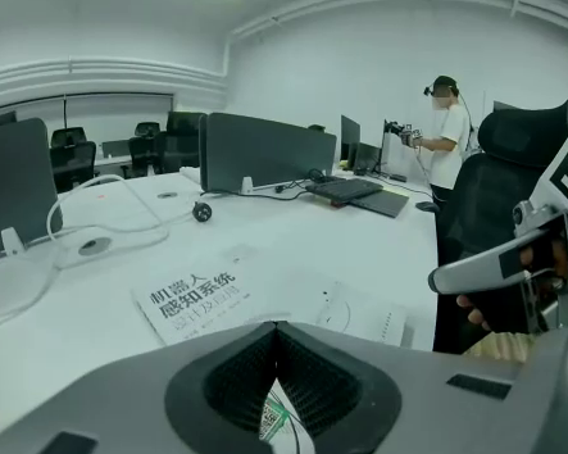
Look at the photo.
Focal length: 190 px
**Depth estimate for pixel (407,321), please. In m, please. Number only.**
0.20

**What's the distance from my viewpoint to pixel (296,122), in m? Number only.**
2.68

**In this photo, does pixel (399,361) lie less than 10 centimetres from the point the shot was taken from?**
Yep.

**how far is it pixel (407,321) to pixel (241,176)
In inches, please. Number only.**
23

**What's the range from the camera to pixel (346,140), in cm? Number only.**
151

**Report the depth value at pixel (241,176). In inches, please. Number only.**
24

